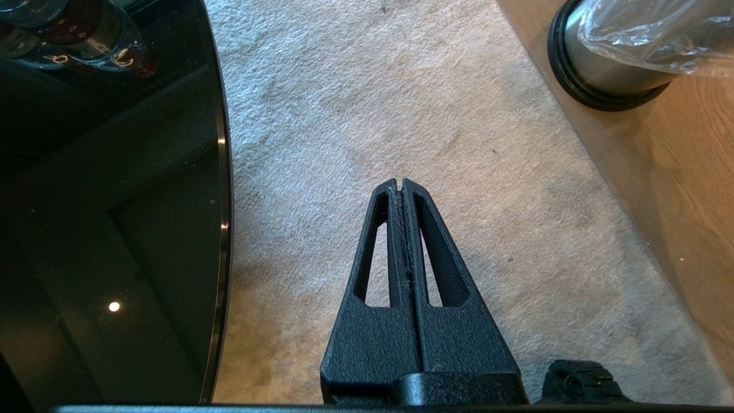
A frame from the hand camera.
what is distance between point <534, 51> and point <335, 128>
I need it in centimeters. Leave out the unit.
38.5

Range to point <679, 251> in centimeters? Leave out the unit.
65.3

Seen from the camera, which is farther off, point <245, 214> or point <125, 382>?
point <245, 214>

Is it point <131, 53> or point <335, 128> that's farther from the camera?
point <335, 128>

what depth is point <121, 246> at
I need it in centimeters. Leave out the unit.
20.8

